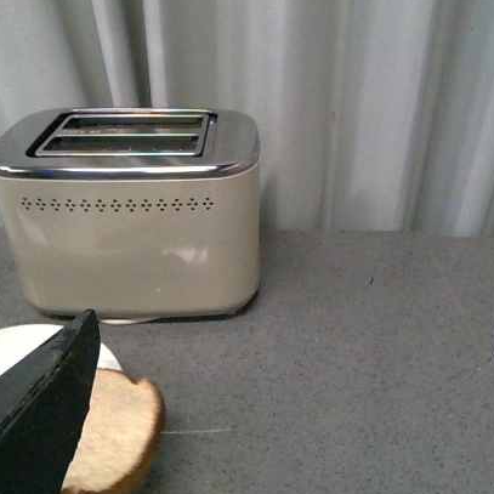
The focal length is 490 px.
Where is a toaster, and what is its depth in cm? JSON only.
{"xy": [128, 205], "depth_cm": 42.1}
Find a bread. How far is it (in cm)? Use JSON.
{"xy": [121, 427], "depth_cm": 31.2}
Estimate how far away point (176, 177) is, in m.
0.407
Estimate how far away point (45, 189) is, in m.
0.414
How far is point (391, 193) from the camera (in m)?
0.631
